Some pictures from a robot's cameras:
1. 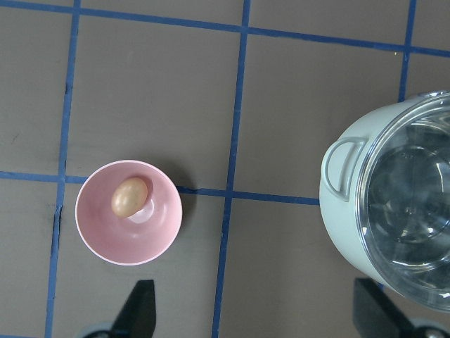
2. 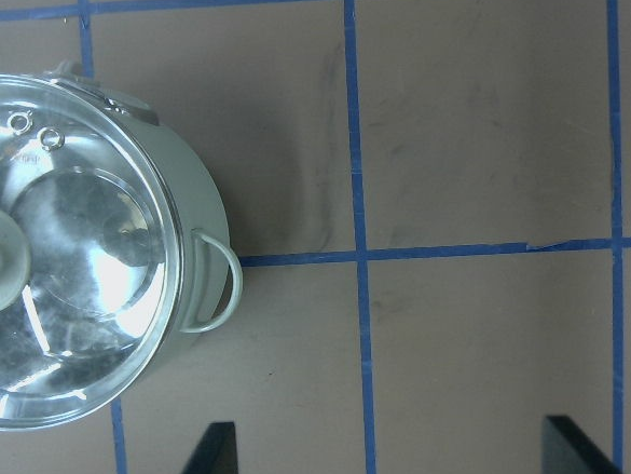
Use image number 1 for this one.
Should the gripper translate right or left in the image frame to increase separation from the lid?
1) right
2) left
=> 2)
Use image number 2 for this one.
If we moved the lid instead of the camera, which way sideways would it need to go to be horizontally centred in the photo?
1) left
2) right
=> 2)
